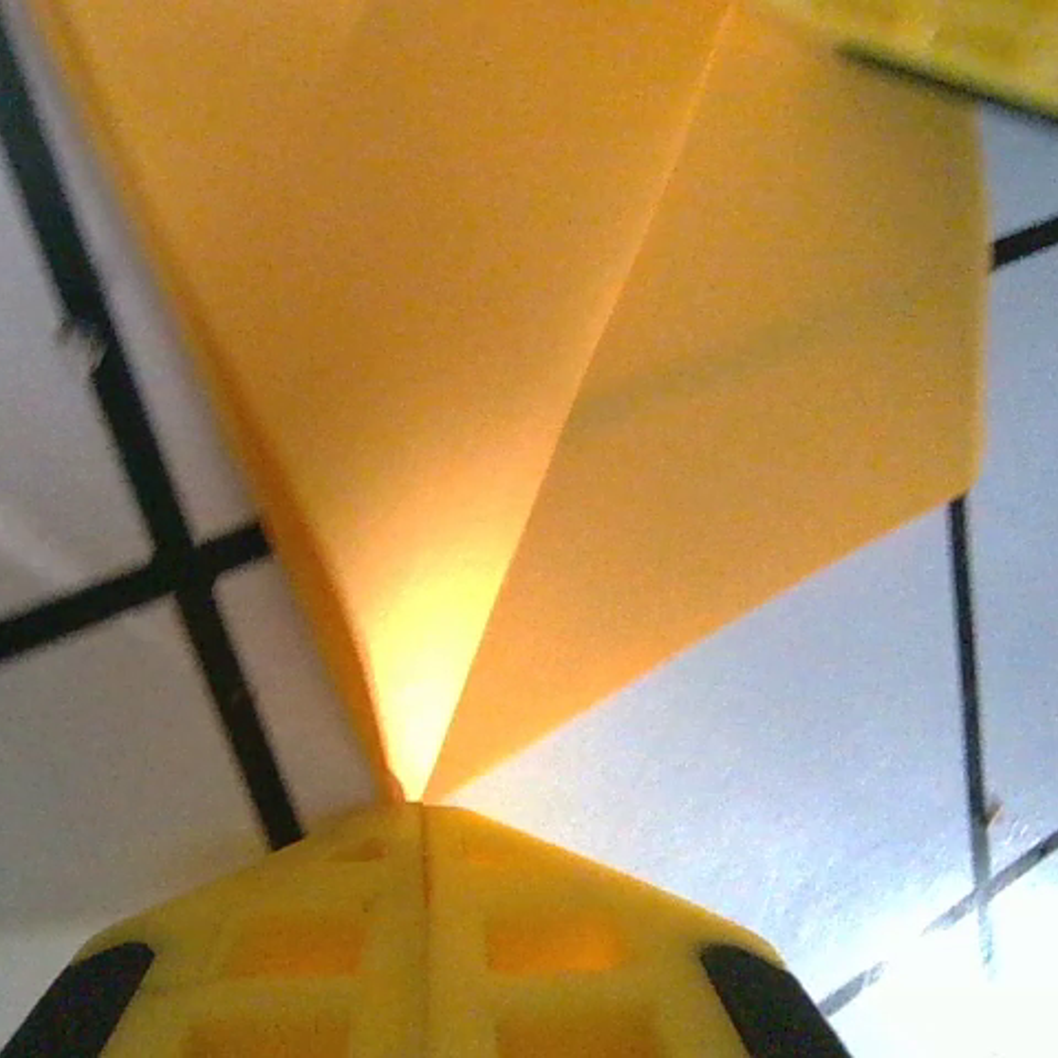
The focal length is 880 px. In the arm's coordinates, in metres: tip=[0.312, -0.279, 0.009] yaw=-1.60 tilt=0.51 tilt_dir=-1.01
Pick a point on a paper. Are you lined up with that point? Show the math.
Paper: at (583, 397)
Spot straight below the gripper: (411, 847)
Gap right in the picture ≈ 0.019 m
Gap up in the picture ≈ 0.049 m
Picture right, in the arm's axes = (cos(yaw), sin(yaw)) = (cos(-1.60), sin(-1.60)) = (-0.029, -1.000)
Picture up, in the arm's axes = (-sin(yaw), cos(yaw)) = (1.000, -0.029)
Move = gap right * picture right + gap up * picture up = 0.019 * (-0.029, -1.000) + 0.049 * (1.000, -0.029) = (0.048, -0.020) m
Goal = tip + move = (0.312, -0.279) + (0.048, -0.020) = (0.360, -0.299) m
Length of the move = sqrt(0.048^2 + (-0.020)^2) = 0.052 m
Lined up (within 0.02 m)? 0.052 >= 0.02, so no
